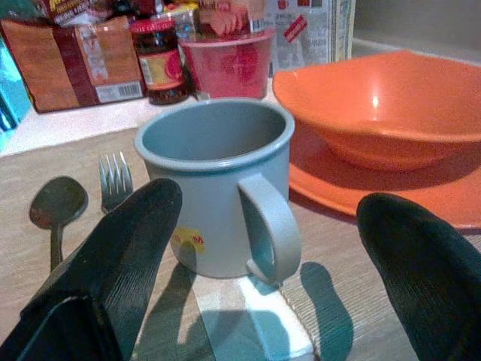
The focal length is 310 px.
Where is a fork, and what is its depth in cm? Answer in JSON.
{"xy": [114, 176], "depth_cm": 27.4}
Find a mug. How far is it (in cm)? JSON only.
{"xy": [218, 187], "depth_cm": 13.5}
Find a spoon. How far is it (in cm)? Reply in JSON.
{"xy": [56, 207], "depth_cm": 24.1}
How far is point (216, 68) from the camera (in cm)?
38.0
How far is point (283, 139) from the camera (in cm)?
14.5
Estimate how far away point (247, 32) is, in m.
0.370
